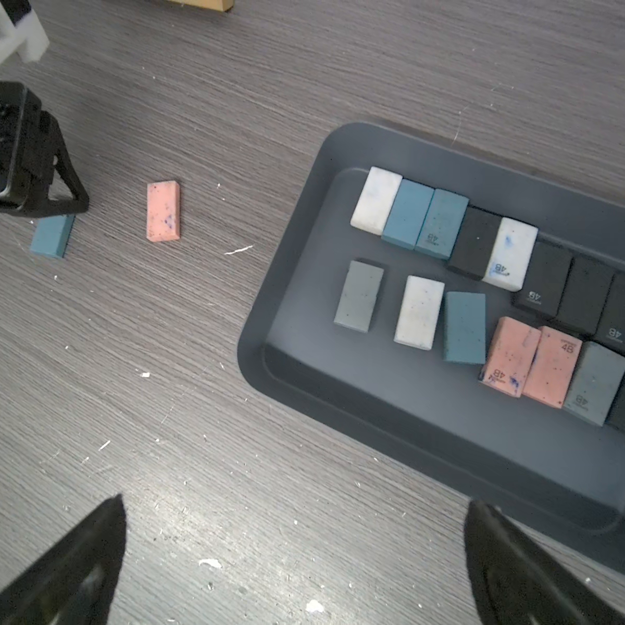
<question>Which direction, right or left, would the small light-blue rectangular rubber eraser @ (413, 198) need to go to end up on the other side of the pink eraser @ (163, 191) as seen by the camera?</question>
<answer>left</answer>
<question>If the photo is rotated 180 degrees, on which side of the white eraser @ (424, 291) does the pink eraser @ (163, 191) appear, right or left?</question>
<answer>right</answer>
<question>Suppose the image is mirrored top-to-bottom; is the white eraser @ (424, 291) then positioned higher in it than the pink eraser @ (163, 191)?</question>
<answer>yes</answer>
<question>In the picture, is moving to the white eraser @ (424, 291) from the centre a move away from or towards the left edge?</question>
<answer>away from</answer>
